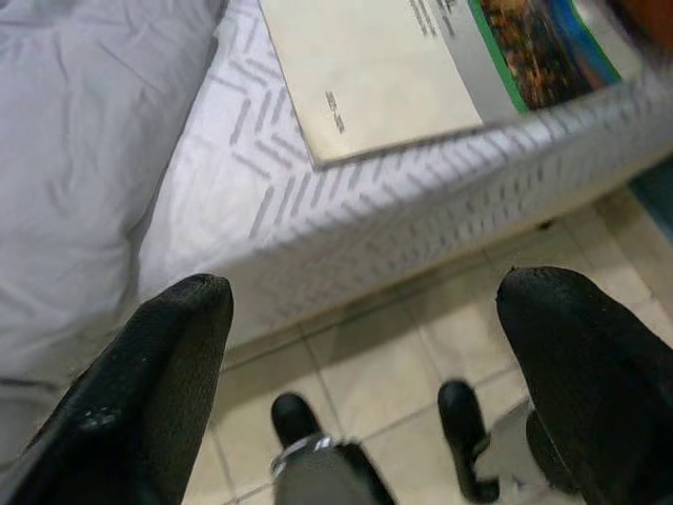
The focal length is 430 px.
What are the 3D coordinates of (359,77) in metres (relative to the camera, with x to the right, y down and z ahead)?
(0.015, -0.132, 0.318)

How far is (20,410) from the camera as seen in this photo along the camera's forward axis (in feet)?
0.890

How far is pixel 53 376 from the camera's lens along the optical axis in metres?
0.289

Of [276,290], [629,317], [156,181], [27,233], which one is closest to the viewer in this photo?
[629,317]

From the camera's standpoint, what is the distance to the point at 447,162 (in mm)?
331

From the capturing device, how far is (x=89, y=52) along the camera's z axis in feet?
0.864

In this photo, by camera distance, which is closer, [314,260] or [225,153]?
[225,153]

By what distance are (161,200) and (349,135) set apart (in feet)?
0.453

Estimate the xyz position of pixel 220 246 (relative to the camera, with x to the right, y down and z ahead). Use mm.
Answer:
(-84, -4, 297)

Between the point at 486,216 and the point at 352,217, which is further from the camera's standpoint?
the point at 486,216

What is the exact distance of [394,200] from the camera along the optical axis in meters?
0.338

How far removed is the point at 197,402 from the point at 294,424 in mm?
568

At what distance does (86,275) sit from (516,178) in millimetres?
364

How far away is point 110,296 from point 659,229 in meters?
0.909

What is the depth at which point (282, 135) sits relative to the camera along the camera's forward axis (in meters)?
0.303

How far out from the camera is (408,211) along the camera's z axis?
367mm

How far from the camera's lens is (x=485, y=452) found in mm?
589

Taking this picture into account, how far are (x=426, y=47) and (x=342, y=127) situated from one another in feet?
0.327

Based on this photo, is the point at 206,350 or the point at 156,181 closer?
the point at 206,350

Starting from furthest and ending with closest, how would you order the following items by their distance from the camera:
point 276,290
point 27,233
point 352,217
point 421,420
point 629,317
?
point 421,420
point 276,290
point 352,217
point 27,233
point 629,317

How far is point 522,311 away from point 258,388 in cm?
62.3

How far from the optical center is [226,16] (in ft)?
1.052

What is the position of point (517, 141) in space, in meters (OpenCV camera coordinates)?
(0.146, -0.091, 0.344)
